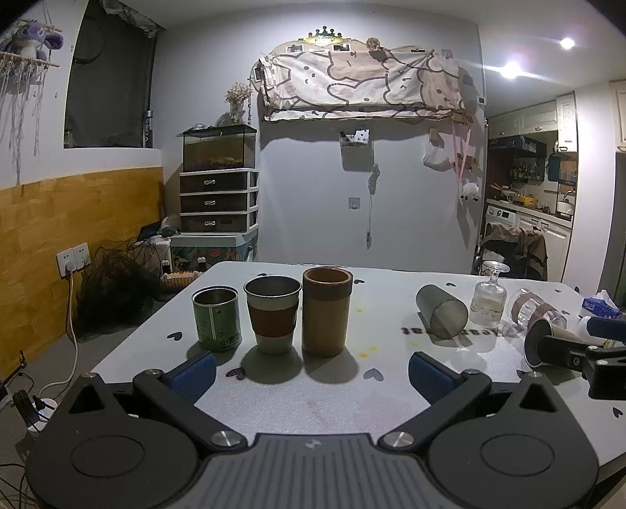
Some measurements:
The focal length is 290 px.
Of the green tin near <216, 318> and the grey table near <313, 399>, nearest the camera position is the grey table.
Relative to the camera, the sleeved metal cup near <273, 315> sits at a depth of 39 cm.
Looking at the spot at pixel <384, 204> and the tall brown cup near <327, 311>, what sits nearer the lens is the tall brown cup near <327, 311>.
The camera depth at the dark translucent cup near <442, 316> is 45 cm.
Depth comparison of the spot at pixel <251, 156> and the spot at pixel <367, 419>: the farther is the spot at pixel <251, 156>.
From the dark translucent cup near <442, 316> to the green tin near <216, 318> it is 36 cm.
